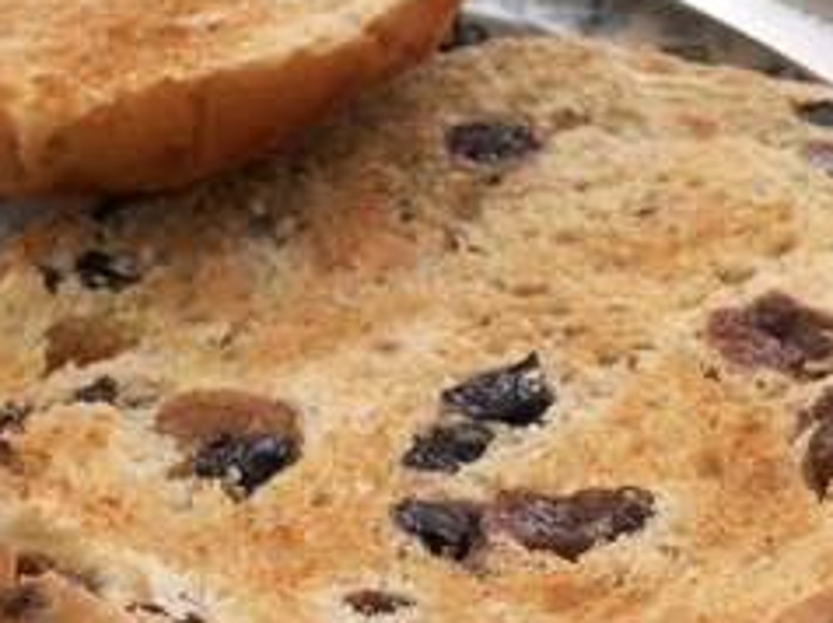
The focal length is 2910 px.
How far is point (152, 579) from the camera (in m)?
0.235
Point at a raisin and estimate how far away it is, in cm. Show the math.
Position in the image: (572, 516)
Edge pixels: (495, 519), (652, 512)
Span in the image = √((652 − 495)² + (519 − 512)²) = 157 px
Physical span ≈ 1.3 cm
Depth = focal length × physical span / span in the image = 2910 × 1.3 / 157 = 24.1 cm
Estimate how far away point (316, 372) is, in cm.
25.8
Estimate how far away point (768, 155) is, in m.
0.285
